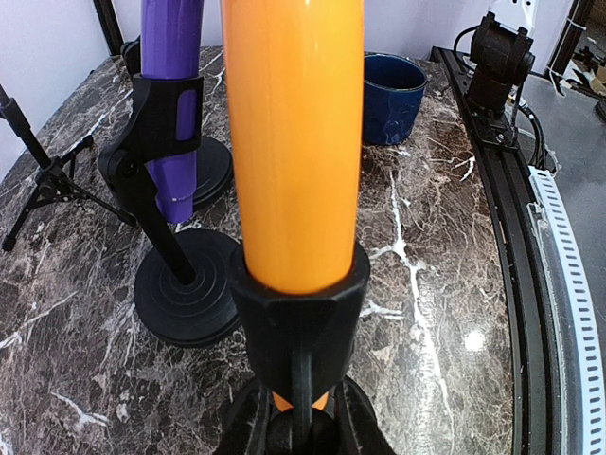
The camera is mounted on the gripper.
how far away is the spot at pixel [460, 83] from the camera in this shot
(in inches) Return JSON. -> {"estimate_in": 18}
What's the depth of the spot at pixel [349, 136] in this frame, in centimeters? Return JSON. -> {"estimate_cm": 7}
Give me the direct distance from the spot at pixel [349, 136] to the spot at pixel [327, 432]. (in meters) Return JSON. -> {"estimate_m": 0.07}
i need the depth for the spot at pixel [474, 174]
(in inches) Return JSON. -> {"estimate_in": 14}
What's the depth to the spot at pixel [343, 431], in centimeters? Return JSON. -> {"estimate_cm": 7}
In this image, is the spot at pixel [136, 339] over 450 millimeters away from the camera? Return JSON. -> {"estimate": false}
